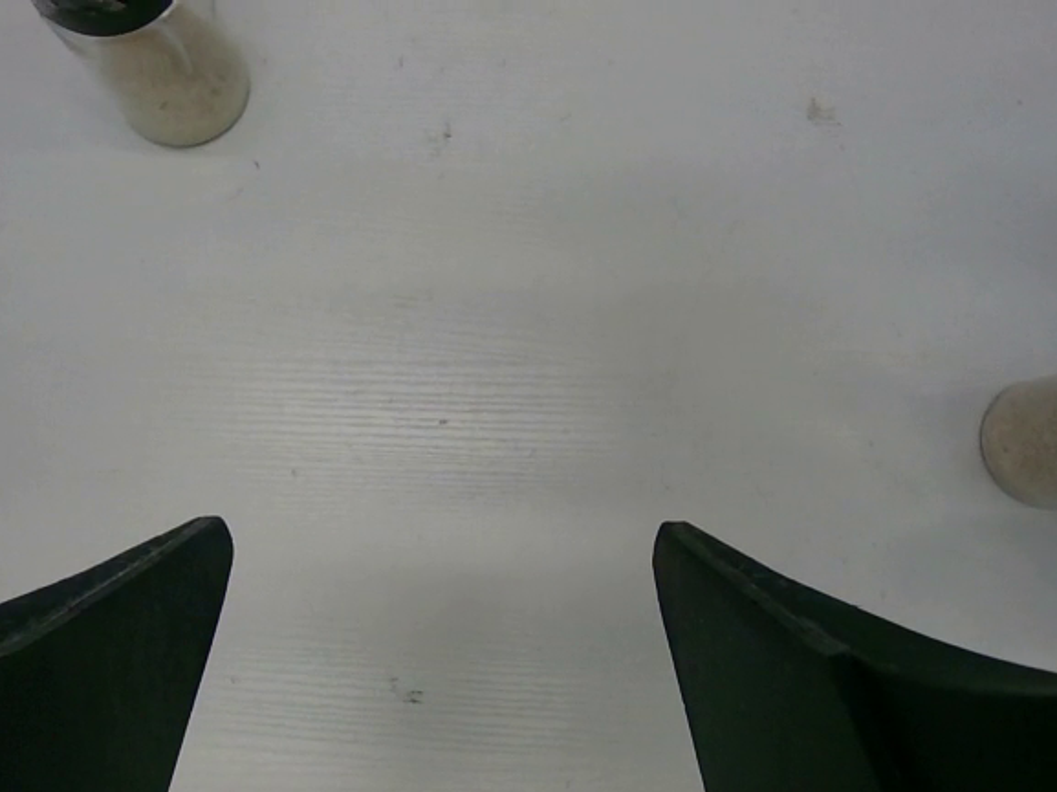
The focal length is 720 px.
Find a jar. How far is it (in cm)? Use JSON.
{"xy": [1023, 420], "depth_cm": 33.8}
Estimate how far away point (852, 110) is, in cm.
36.4
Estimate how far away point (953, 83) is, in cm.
36.7
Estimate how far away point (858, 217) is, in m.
0.359
